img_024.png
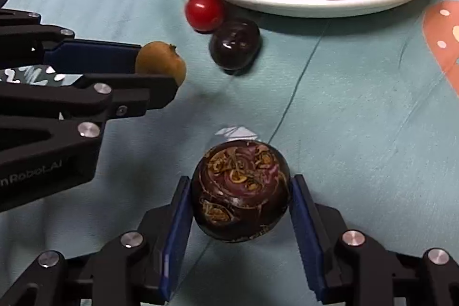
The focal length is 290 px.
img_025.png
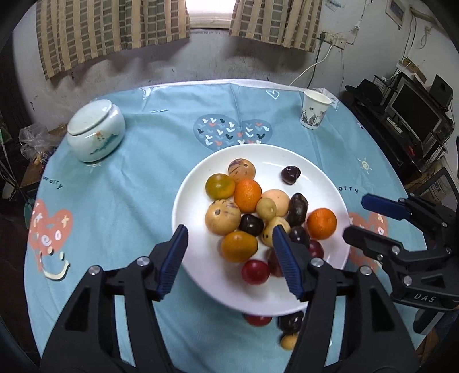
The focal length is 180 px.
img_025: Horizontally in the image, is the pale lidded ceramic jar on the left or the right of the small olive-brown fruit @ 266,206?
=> left
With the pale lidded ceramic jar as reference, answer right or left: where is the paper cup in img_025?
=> right
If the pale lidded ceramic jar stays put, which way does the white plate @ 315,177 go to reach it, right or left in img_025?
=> left
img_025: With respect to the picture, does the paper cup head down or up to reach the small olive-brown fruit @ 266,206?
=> down
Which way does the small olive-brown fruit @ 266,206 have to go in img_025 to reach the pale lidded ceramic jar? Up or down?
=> up
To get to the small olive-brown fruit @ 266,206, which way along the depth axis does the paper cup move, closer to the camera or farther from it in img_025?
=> closer
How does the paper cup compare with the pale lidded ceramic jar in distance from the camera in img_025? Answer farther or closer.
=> farther
